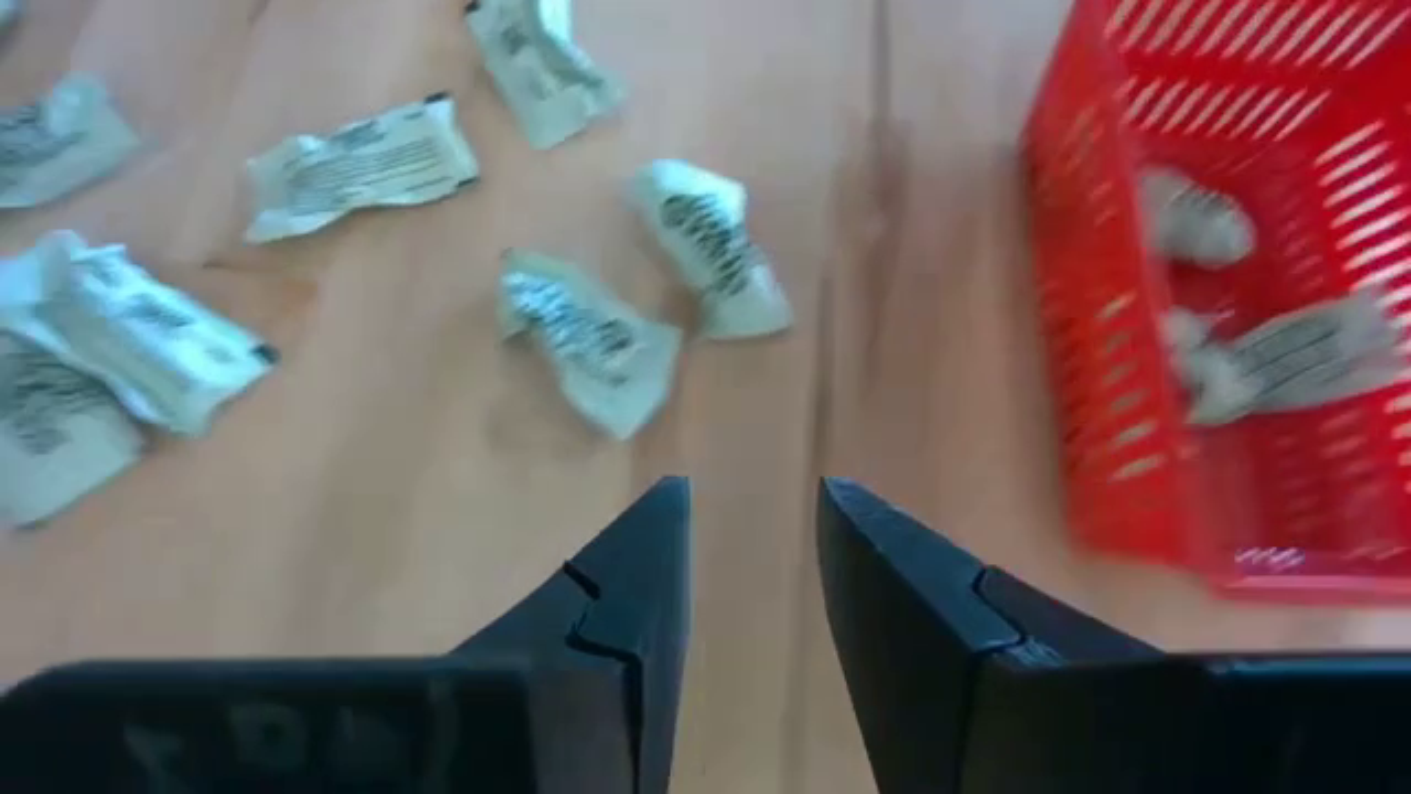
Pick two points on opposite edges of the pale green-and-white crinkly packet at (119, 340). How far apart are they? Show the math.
Real size ≈ 2.6 cm
Edges: (97, 376), (156, 283)
Size in pixels = sqrt((156 - 97)^2 + (376 - 283)^2) = 110 px
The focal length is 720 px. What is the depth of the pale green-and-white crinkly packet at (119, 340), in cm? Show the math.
Depth = focal length * real size / size in pixels = 720 * 2.6 / 110 = 17.0 cm
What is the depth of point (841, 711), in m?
0.16
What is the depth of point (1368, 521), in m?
0.18
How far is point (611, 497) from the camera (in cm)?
17.5
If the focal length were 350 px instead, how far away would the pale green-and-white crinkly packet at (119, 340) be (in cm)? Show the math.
Depth = focal length * real size / size in pixels = 350 * 2.6 / 110 = 8.3 cm
